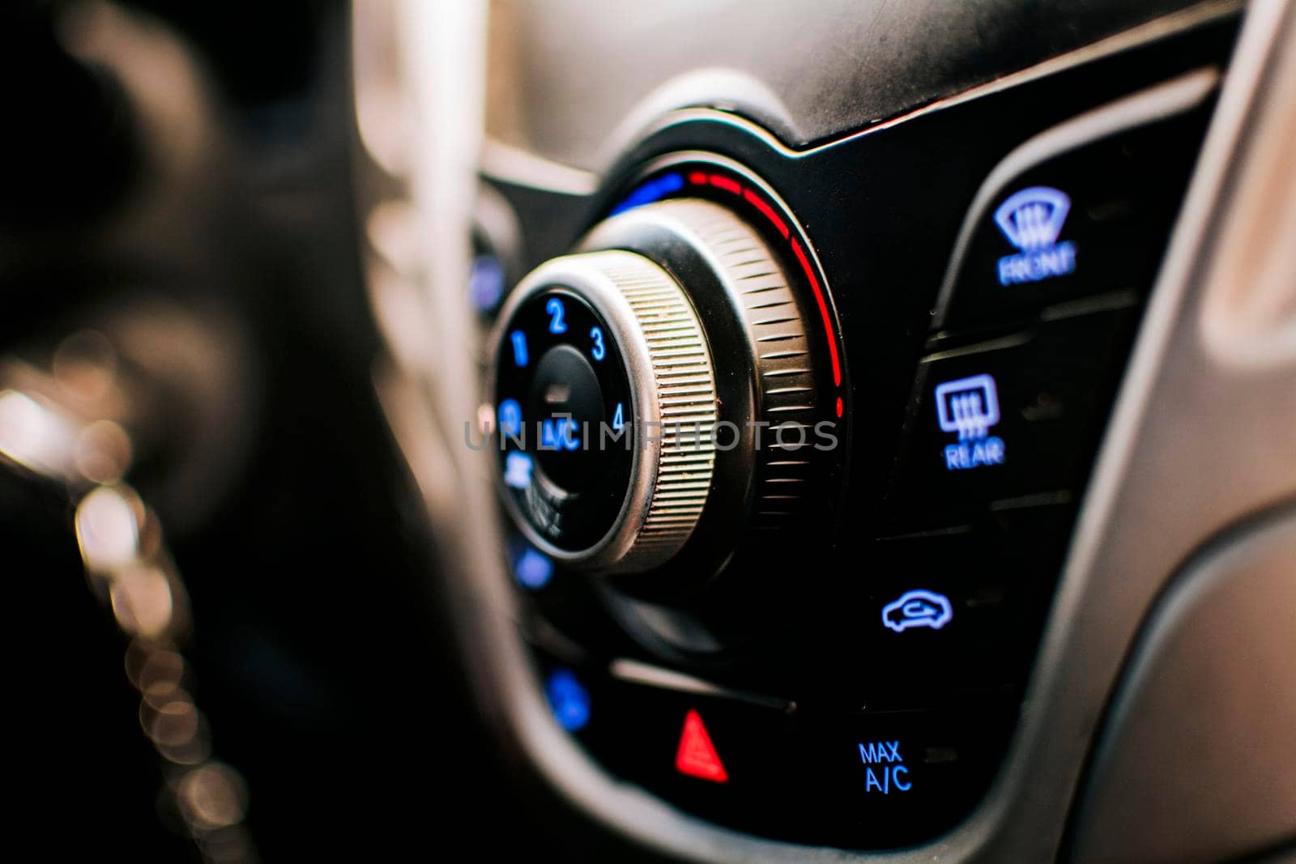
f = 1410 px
How wide is the air conditioning knob near [654, 393] where the fingers would close on it, in cm? Digits only. -> 5.5
Please tell me the depth of the climate control panel near [826, 436] as seen from the camera. Measure in cm. Digits only. -> 20.2
please estimate depth for the air conditioning knob near [654, 393]
Measure in cm. Digits only. -> 19.1
